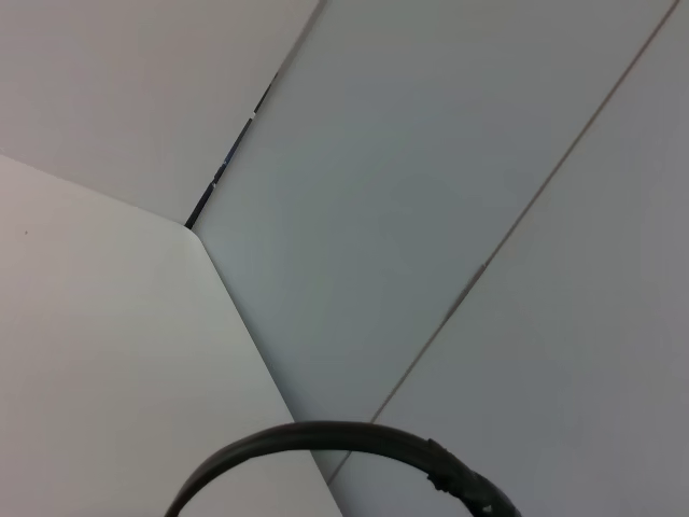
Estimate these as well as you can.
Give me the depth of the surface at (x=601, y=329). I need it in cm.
about 38.9 centimetres
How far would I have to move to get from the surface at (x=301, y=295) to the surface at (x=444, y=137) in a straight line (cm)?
about 19.5 centimetres
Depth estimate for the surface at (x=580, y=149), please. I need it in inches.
about 17.1 inches
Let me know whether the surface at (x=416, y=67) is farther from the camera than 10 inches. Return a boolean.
true
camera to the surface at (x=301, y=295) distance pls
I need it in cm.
about 60.4 centimetres
